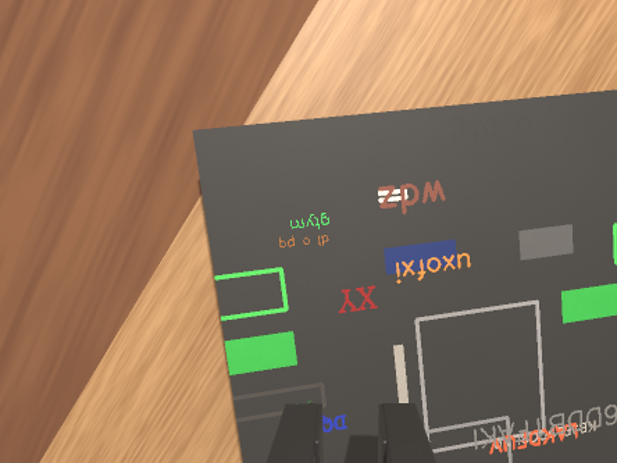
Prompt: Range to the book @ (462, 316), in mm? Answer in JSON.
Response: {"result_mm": 155}

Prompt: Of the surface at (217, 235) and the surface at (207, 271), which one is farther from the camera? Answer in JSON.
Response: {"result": "surface at (207, 271)"}

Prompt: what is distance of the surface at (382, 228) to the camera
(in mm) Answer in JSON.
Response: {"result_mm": 151}

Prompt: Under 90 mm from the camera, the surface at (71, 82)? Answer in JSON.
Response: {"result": false}

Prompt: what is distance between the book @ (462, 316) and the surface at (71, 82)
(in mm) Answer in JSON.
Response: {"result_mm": 148}

